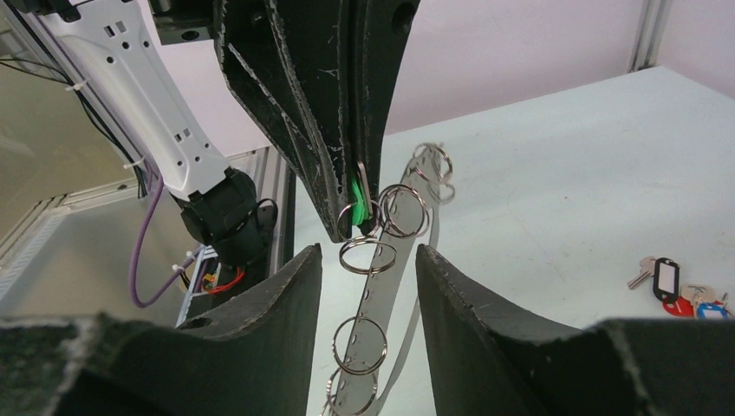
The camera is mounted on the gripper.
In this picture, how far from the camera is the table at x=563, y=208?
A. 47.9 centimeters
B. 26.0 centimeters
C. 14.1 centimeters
A.

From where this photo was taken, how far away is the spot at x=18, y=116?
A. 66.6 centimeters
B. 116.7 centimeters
B.

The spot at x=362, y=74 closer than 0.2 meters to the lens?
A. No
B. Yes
B.

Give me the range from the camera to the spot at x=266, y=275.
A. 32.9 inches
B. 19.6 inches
B.

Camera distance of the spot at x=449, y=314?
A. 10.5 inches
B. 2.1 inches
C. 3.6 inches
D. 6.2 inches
C.

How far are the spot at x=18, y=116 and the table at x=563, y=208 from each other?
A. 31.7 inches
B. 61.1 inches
B.

